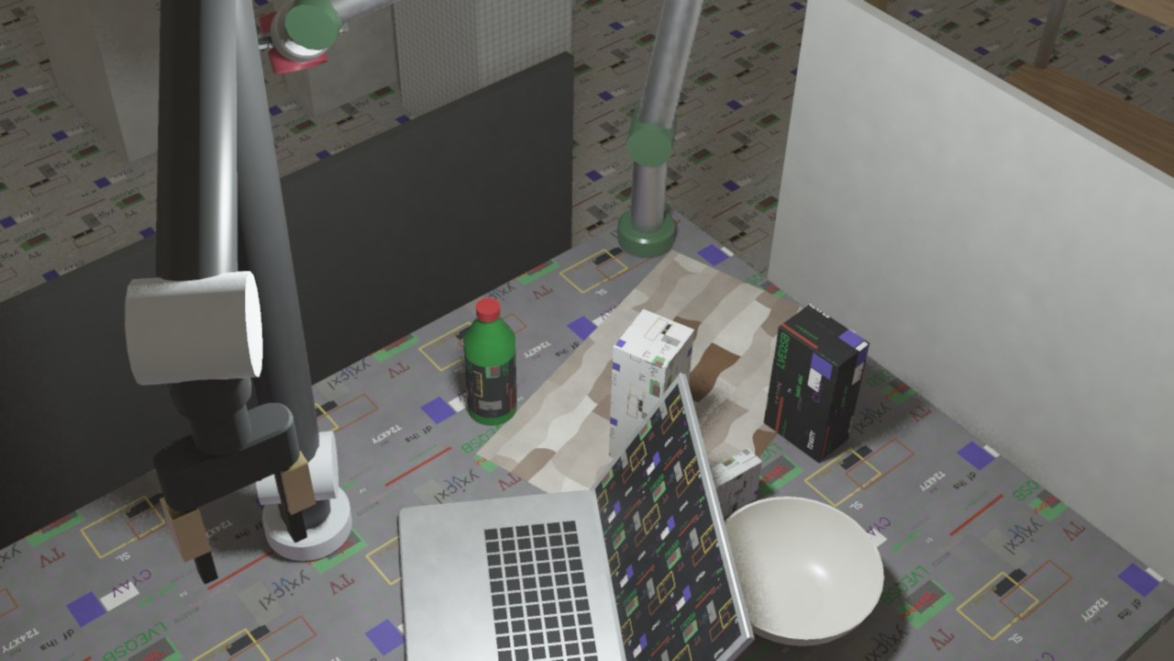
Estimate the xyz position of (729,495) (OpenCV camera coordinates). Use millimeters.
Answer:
(173, 200, 1711)

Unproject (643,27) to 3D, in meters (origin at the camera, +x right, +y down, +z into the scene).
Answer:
(0.152, -0.818, 3.807)

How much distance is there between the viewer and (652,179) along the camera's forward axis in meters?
1.993

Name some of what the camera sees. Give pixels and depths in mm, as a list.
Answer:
- box (645, 371): 1663 mm

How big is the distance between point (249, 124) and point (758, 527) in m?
0.764

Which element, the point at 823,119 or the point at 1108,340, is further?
the point at 823,119

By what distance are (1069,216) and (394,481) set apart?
97.8 cm

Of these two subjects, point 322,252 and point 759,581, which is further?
point 322,252

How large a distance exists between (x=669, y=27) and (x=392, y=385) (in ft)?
1.951

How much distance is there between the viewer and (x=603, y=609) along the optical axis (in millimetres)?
1626

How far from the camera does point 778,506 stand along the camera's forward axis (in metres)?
1.678

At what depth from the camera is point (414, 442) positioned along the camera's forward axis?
1817mm

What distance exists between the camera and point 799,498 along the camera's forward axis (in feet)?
5.490

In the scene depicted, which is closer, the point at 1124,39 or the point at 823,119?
the point at 823,119

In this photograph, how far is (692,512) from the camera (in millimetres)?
1523

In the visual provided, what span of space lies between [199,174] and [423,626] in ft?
2.323

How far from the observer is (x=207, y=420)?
1082 mm

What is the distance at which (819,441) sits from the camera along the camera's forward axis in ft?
5.831
